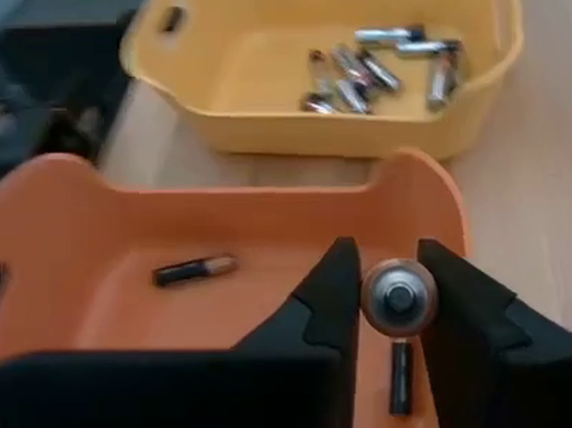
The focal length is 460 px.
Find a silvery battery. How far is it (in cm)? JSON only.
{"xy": [374, 37], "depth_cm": 31.5}
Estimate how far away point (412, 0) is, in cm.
31.0
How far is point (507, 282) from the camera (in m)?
0.225
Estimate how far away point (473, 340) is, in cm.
6.7
